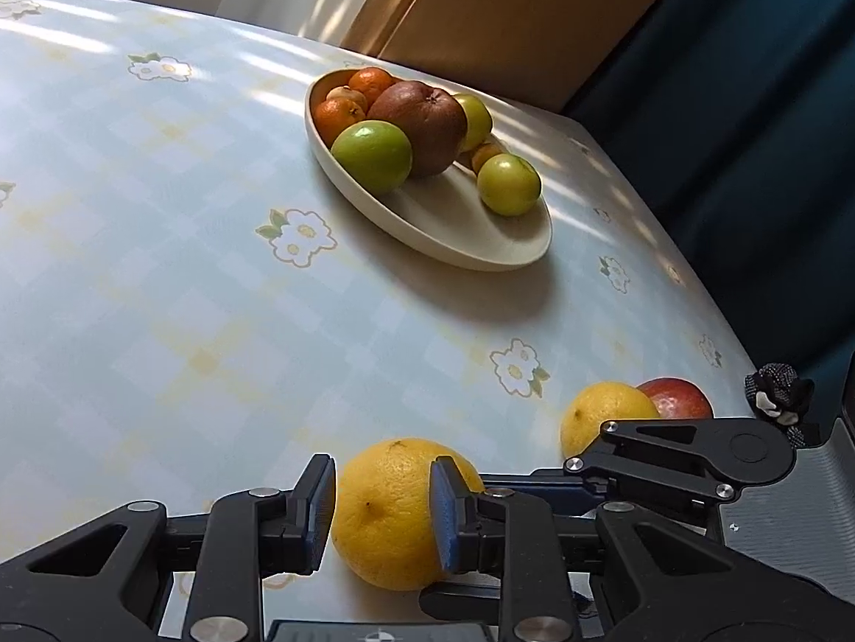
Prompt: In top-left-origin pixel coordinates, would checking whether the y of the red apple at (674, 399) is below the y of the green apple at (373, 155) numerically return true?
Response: no

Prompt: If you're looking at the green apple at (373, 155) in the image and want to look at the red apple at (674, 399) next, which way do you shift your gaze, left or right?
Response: right

